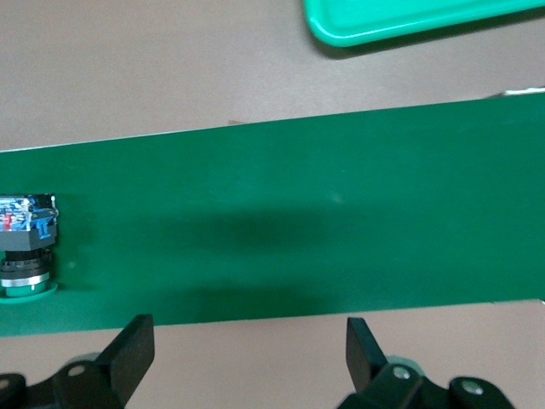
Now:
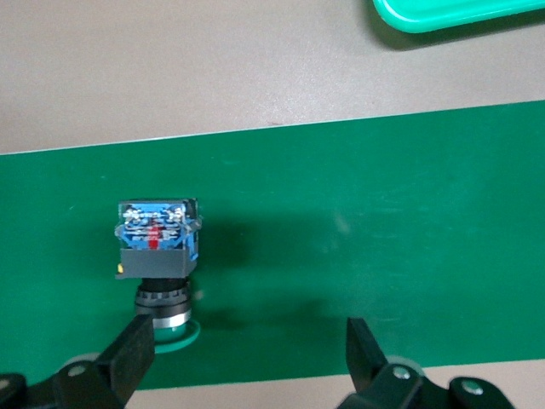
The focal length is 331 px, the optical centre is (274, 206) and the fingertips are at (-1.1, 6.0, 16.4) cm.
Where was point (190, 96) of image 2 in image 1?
[165, 100]
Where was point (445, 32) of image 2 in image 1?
[373, 44]
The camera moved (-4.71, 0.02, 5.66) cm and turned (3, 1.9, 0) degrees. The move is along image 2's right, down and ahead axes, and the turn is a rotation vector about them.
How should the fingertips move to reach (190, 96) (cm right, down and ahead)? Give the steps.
Same point in image 1: (165, 100)
Lens distortion: small
Without the rotation = (165, 100) rotated by (-3, -1.9, 0) degrees = (154, 118)
Disparity in x = 154 - 190 = -36 px
Pixels from centre = 154 - 274 = -120 px
Depth = (focal length * move right - pixels from centre * move ahead) / disparity = (331 * (-4.71) - (-120) * 5.66) / (-36) = (-1559.01 - (-679.2)) / (-36) = -879.81 / (-36) = 24.4 cm
Right of the camera = (x - centre x) * depth / focal length = (190 - 274) * 24.4 / 331 = -6.2 cm
Down from the camera = (y - centre y) * depth / focal length = (96 - 206) * 24.4 / 331 = -8.1 cm
From the fingertips = (right, down, depth) - fingertips = (-6.2, -8.1, 24.4) - (-1.1, 6.0, 16.4) = (-5.1, -14.1, 8.0) cm
Would the fingertips close on that exact spot? no
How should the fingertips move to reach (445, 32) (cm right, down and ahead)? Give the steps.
Same point in image 1: (373, 44)
Lens distortion: small
Without the rotation = (373, 44) rotated by (-3, -1.9, 0) degrees = (359, 66)
Disparity in x = 359 - 445 = -86 px
Pixels from centre = 359 - 274 = 85 px
Depth = (focal length * move right - pixels from centre * move ahead) / disparity = (331 * (-4.71) - 85 * 5.66) / (-86) = (-1559.01 - 481.1) / (-86) = -2040.11 / (-86) = 23.7 cm
Right of the camera ≈ 12.4 cm
Down from the camera ≈ -12.6 cm
From the fingertips = (right, down, depth) - fingertips = (12.4, -12.6, 23.7) - (-1.1, 6.0, 16.4) = (13.5, -18.6, 7.3) cm
Would the fingertips close on that exact spot? no
